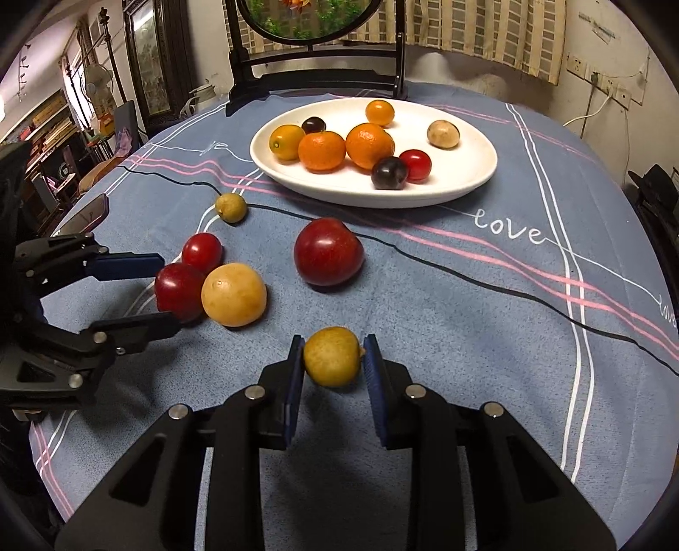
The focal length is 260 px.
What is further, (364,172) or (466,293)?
(364,172)

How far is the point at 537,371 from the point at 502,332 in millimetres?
34

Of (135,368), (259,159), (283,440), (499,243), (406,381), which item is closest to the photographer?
(283,440)

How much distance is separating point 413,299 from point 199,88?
1160 millimetres

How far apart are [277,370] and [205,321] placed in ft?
0.291

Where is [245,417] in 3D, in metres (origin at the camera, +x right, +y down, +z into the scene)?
(-0.026, 0.041, 0.065)

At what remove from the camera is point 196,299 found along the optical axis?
14.1cm

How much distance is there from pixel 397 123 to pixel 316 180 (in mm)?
164

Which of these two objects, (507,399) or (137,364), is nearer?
(507,399)

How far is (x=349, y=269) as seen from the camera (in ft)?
0.478

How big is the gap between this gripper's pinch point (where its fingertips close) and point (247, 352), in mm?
54

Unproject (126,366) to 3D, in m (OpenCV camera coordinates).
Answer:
(-0.146, 0.062, 0.130)

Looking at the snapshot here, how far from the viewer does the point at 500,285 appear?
146 millimetres

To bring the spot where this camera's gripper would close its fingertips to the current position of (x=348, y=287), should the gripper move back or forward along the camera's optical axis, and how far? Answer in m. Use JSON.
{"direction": "forward", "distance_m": 0.031}

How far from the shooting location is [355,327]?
0.145 meters

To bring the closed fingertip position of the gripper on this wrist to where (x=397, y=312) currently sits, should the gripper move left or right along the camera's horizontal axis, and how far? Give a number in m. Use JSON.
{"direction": "right", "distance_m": 0.034}

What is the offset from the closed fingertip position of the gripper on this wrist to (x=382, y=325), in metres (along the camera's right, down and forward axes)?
(0.025, -0.009, 0.016)

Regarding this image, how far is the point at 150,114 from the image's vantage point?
1.183 metres

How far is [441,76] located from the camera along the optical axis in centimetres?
74.1

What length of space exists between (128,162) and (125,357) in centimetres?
41.6

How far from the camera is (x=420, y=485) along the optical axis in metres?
0.042

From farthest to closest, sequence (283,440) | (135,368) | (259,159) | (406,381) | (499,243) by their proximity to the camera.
(259,159)
(499,243)
(135,368)
(406,381)
(283,440)

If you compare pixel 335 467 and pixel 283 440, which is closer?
pixel 283 440

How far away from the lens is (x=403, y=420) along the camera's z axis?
0.068 meters

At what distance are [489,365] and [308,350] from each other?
9.8cm

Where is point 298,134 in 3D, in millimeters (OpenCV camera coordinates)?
(-37, -138, 225)

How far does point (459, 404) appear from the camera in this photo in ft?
0.365
